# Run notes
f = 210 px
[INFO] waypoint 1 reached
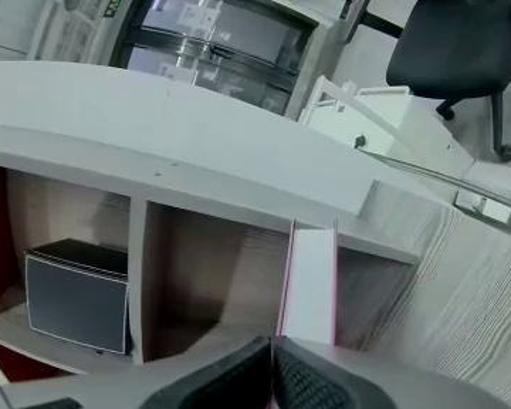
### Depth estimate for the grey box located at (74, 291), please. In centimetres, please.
16.6 centimetres

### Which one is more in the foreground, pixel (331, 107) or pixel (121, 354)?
pixel (121, 354)

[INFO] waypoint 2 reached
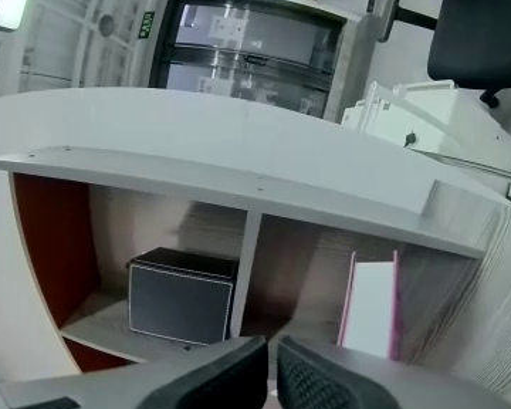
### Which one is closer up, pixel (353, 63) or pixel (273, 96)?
pixel (353, 63)

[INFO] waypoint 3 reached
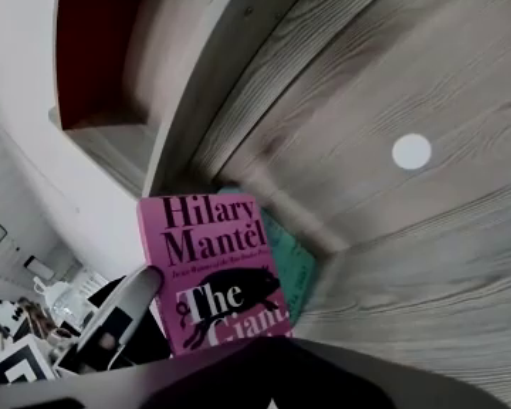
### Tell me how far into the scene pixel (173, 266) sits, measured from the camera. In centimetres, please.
22.4 centimetres

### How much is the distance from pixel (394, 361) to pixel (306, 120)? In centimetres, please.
31.3 centimetres

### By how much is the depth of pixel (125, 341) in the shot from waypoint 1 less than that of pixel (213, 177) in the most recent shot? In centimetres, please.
24.0 centimetres

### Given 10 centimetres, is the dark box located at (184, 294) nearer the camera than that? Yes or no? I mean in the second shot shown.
no

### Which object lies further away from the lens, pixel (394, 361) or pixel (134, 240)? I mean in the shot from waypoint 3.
pixel (134, 240)

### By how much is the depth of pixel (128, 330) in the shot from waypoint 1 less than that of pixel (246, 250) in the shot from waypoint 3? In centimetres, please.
10.3 centimetres

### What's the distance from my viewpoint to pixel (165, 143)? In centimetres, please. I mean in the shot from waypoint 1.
24.9 centimetres

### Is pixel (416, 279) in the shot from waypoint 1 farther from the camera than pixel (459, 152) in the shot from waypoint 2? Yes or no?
no

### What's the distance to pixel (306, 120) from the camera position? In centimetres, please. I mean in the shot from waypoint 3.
27.6 centimetres

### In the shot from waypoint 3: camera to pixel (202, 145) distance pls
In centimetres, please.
36.2 centimetres

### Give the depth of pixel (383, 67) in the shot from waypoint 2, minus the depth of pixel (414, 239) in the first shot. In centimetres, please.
159.4 centimetres

